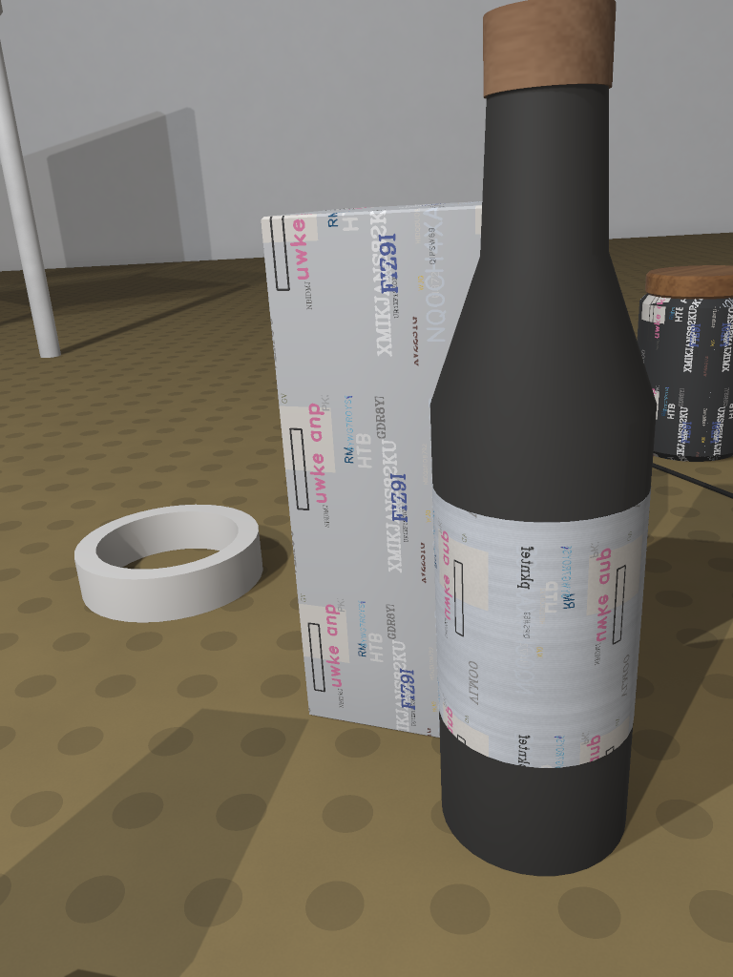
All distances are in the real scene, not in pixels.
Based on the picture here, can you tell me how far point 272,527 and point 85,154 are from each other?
8.830 feet

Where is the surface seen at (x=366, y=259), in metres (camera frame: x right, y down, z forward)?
(0.000, -0.070, 0.242)

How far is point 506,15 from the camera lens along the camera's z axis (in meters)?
0.17

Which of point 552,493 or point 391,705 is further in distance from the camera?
point 391,705

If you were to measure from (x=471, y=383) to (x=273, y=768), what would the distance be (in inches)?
6.61

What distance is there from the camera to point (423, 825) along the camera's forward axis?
257 millimetres

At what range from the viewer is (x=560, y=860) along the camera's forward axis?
0.23 metres

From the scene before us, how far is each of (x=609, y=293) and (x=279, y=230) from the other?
4.28 inches

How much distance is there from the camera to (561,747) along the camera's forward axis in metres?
0.22

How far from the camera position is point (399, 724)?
301 mm

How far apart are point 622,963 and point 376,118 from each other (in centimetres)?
276.7

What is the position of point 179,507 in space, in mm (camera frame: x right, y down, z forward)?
(-112, 11, 474)

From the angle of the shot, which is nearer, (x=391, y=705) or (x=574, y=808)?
(x=574, y=808)

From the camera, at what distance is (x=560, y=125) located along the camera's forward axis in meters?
0.18

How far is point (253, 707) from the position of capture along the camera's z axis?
1.058 feet

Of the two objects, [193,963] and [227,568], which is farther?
[227,568]

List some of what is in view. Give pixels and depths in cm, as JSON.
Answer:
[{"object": "box", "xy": [366, 442], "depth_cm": 26.4}, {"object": "jar", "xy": [690, 360], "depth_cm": 53.9}]

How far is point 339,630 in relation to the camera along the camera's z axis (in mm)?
295
